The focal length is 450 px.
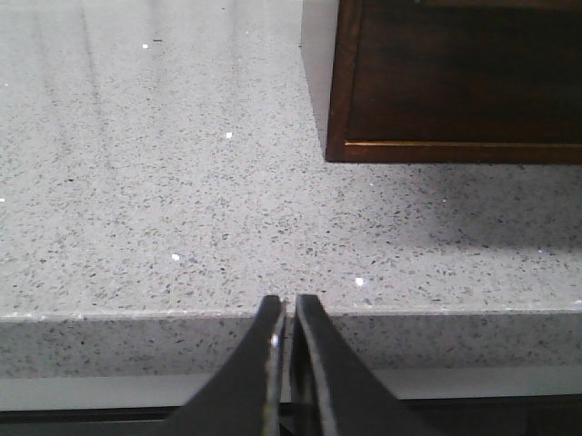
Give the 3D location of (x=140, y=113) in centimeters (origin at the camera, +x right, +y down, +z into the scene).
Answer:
(-11.5, -6.5, 34.2)

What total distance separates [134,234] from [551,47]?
24.2 cm

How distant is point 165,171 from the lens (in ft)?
0.900

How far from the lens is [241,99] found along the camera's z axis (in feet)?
1.221

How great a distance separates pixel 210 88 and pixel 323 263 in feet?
0.773

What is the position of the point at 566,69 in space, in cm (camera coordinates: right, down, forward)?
(15.3, -7.3, 25.3)

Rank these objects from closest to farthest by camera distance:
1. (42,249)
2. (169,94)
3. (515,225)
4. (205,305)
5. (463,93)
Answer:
(205,305) < (42,249) < (515,225) < (463,93) < (169,94)

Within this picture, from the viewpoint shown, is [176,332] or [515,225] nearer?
[176,332]

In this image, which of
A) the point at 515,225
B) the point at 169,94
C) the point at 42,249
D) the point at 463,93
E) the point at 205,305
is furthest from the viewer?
the point at 169,94

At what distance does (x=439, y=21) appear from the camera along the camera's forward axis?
0.237m

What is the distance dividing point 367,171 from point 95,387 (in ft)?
0.611

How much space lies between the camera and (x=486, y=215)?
24.4 centimetres

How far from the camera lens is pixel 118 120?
0.331 m

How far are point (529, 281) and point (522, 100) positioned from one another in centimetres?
11.5

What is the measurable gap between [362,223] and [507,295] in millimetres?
75

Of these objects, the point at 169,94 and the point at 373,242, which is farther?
the point at 169,94

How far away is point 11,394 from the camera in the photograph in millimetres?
202

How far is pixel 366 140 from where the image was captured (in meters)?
0.278

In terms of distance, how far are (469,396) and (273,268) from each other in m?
0.112

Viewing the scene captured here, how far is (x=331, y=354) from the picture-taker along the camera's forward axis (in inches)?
3.28

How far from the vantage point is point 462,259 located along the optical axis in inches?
8.47

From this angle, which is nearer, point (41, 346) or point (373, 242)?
point (41, 346)

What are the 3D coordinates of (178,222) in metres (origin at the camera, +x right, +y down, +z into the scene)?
(-0.059, 0.012, 0.233)
